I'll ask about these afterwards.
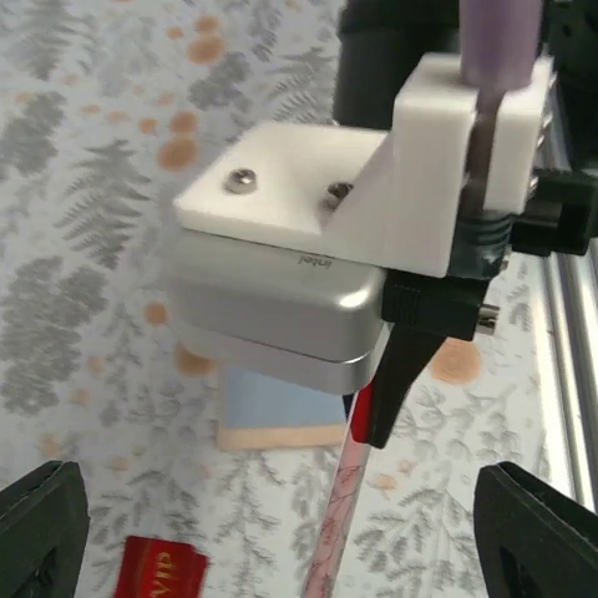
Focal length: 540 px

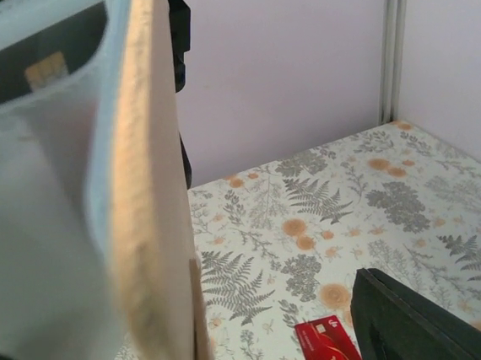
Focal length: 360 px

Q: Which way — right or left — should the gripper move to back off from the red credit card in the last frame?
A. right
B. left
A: B
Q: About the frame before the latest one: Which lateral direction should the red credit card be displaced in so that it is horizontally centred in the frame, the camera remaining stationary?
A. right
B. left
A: A
